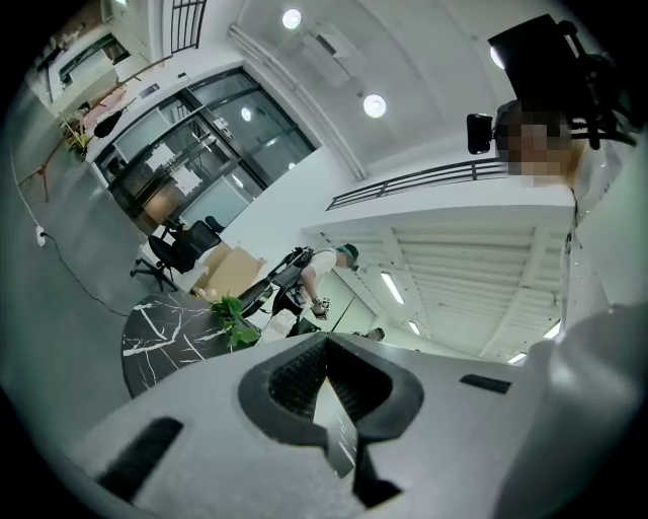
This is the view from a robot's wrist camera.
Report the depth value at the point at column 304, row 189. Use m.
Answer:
3.56 metres.
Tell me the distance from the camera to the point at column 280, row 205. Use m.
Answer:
3.27 metres.
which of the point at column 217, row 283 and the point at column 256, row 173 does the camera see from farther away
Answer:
The point at column 256, row 173.
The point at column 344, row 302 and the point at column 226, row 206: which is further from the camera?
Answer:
The point at column 344, row 302.
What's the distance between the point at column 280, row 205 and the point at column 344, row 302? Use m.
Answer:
3.53 metres.
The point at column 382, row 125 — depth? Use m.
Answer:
3.01 metres.
